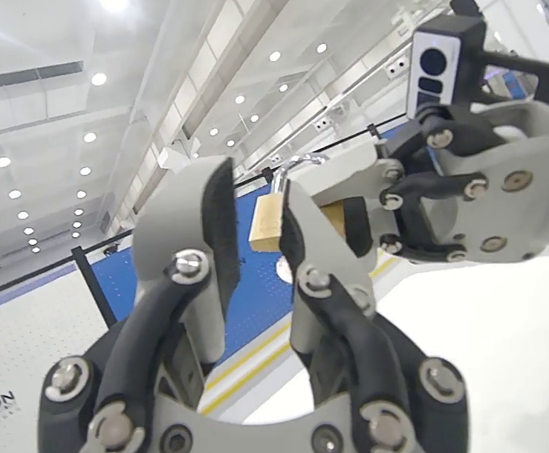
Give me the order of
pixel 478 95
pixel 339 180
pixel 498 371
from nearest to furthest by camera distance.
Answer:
pixel 339 180
pixel 478 95
pixel 498 371

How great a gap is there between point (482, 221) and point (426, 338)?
38.4cm

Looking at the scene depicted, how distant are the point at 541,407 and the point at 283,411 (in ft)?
0.988

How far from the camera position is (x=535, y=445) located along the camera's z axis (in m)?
0.284

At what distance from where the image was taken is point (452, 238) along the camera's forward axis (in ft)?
0.595

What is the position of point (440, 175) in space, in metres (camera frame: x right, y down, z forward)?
(0.071, -0.022, 0.151)

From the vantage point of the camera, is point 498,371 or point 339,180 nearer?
point 339,180

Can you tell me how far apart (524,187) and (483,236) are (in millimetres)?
34

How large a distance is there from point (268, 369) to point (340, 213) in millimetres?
2151

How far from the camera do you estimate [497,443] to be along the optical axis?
0.997ft

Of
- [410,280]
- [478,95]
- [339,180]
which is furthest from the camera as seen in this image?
[410,280]

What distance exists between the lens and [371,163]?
0.156 meters

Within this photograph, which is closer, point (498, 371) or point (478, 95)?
point (478, 95)

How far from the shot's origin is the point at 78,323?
1.918m

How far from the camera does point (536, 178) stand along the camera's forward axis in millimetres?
145

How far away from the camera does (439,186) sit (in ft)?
0.493

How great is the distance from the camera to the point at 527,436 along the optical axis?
0.967ft

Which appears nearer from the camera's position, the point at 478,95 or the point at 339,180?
the point at 339,180

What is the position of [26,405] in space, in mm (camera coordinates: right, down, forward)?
(-1218, 884, 1731)

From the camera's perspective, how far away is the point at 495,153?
5.61 inches

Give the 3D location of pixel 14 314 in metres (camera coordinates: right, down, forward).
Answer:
(-1.321, 0.449, 1.771)

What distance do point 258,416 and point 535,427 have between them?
336mm

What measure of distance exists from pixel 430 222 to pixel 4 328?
7.116ft
